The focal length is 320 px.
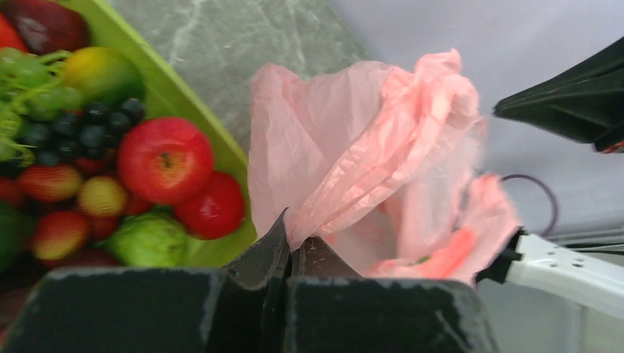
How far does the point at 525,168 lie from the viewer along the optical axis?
0.671m

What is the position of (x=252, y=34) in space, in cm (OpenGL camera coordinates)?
(-9.2, 22.4, -49.4)

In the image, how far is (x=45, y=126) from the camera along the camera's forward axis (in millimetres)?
230

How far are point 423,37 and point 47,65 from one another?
587mm

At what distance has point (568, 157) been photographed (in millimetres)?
611

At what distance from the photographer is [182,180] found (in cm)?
26.8

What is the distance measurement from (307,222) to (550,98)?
0.820 feet

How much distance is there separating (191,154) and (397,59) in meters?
0.537

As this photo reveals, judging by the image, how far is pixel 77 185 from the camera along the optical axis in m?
0.258

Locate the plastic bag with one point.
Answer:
[346,146]

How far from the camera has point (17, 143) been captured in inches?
8.70

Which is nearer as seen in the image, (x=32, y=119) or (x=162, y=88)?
(x=32, y=119)

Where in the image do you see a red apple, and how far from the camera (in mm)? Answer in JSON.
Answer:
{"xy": [165, 159], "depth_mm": 257}

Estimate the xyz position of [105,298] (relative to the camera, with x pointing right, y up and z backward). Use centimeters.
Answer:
(-2.1, -1.2, -3.2)

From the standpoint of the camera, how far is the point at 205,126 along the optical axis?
1.102ft

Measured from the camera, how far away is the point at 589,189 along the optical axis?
627 millimetres

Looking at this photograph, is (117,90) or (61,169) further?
(117,90)

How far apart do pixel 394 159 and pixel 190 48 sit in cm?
42.2

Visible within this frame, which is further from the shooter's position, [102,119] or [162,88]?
[162,88]
